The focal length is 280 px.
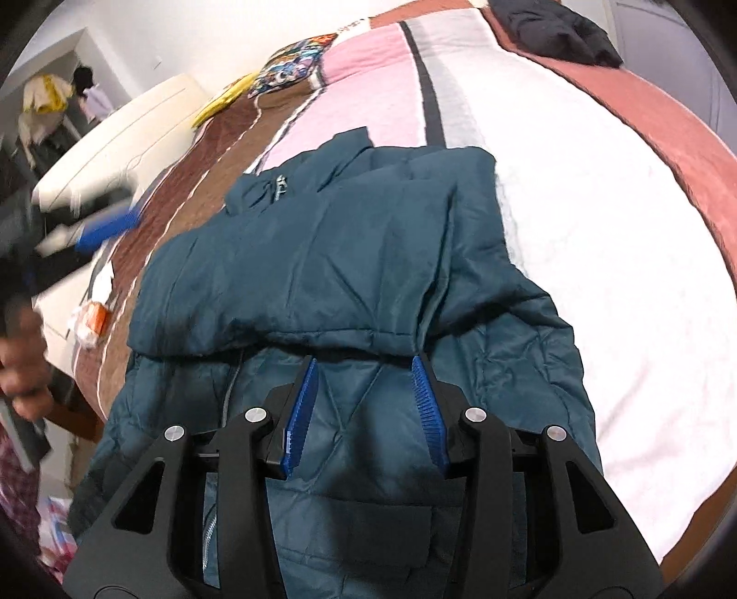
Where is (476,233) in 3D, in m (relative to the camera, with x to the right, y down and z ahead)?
(0.077, -0.044, 0.187)

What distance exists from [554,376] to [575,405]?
0.077 ft

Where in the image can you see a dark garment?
(552, 28)

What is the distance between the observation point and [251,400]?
0.646ft

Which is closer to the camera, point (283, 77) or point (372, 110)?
point (372, 110)

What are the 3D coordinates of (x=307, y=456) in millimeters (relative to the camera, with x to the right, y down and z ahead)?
(-39, 104, 160)

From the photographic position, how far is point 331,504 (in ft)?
0.450

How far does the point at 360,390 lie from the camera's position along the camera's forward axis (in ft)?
0.570

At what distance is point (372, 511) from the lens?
0.128 metres

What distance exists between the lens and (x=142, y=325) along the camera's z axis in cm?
26.5

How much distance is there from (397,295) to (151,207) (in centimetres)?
101.3

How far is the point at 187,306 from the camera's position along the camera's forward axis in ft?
0.747

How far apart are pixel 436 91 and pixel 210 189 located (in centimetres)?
56.3

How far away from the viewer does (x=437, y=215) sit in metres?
0.194

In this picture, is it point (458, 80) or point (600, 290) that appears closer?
point (600, 290)

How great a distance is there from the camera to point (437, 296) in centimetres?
16.9

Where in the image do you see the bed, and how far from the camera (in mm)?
(576,221), 193 mm

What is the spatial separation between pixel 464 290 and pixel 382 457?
0.115m

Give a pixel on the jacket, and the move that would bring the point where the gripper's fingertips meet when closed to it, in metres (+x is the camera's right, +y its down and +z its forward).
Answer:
[331, 257], offset (-0.026, -0.064, 0.071)

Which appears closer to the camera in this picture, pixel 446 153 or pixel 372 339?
pixel 372 339
